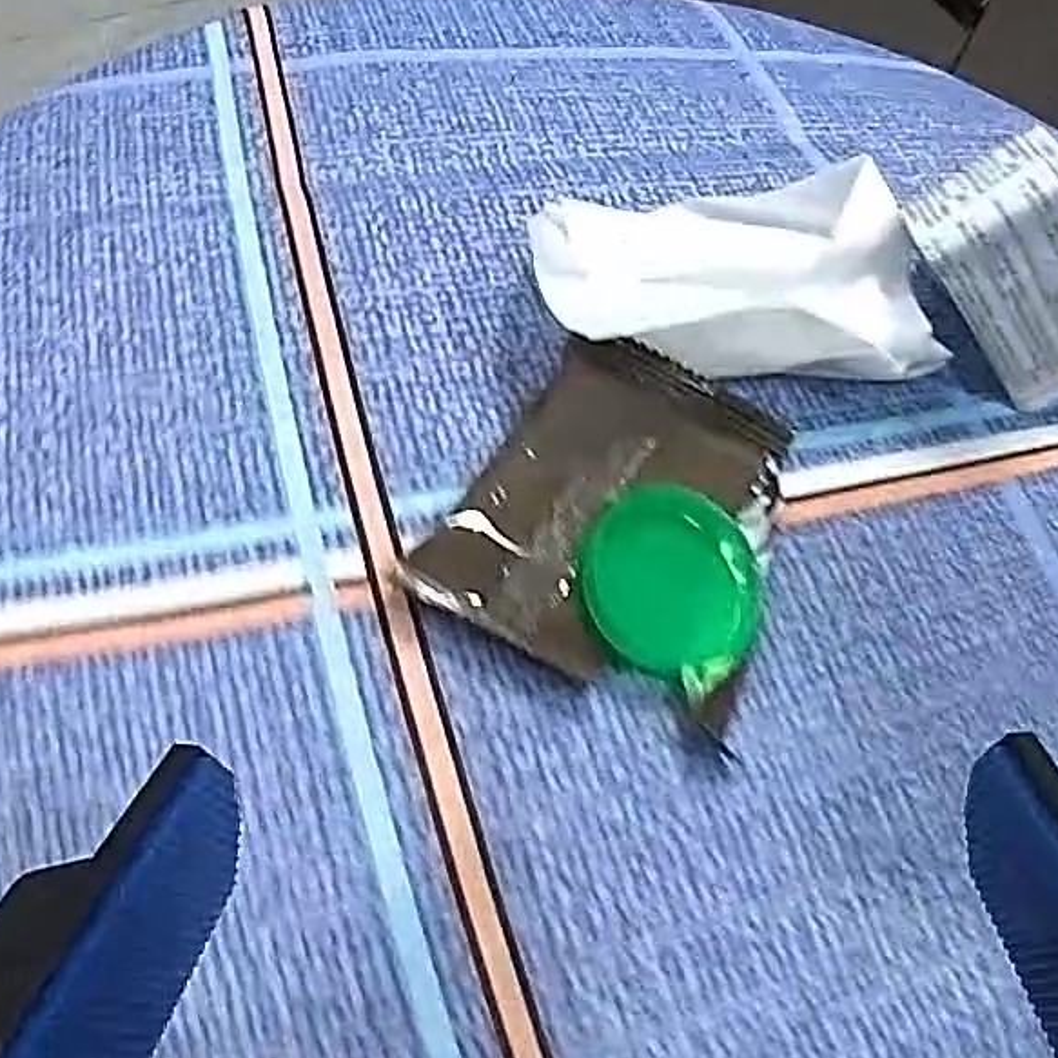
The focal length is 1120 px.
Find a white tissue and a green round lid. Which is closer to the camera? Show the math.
White tissue: pixel (797, 276), depth ≈ 24.6 cm
Green round lid: pixel (665, 563), depth ≈ 22.1 cm
Compare the depths: 22.1 < 24.6
Closer to the camera: green round lid
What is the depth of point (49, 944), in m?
0.067
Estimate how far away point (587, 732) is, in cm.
21.0
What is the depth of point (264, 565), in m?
0.213
